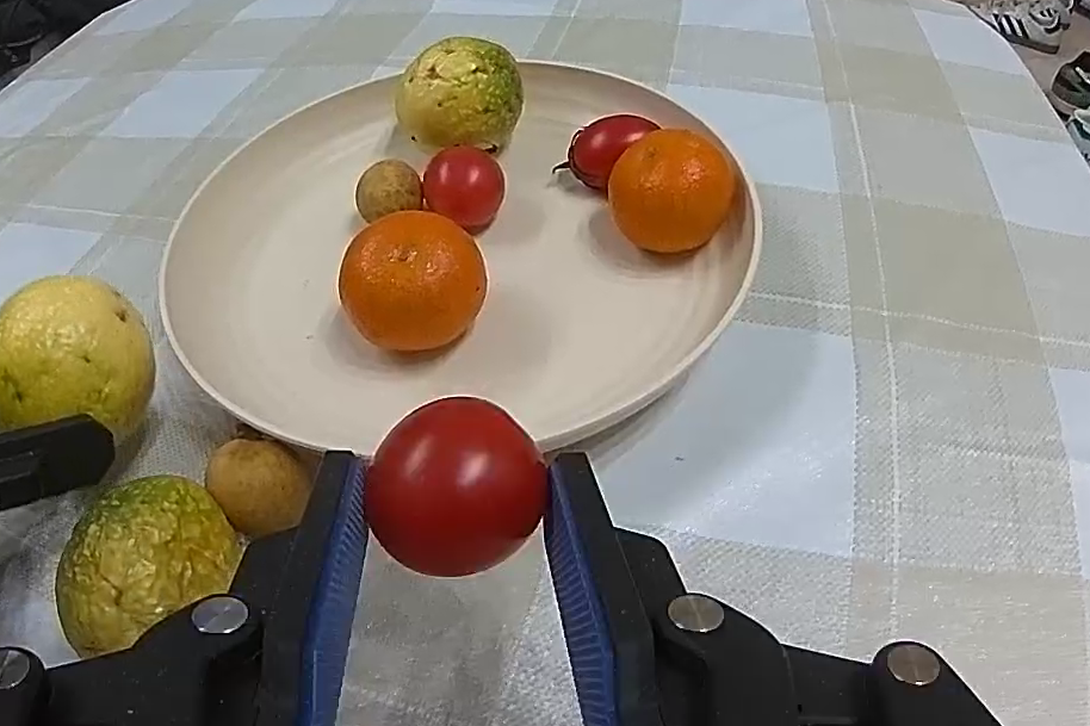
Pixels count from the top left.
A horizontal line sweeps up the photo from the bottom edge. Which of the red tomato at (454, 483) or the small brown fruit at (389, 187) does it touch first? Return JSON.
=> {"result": "the red tomato"}
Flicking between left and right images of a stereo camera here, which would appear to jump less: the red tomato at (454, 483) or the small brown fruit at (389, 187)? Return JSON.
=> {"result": "the small brown fruit"}
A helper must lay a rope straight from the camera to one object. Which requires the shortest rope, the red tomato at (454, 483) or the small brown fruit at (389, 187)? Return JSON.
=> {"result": "the red tomato"}
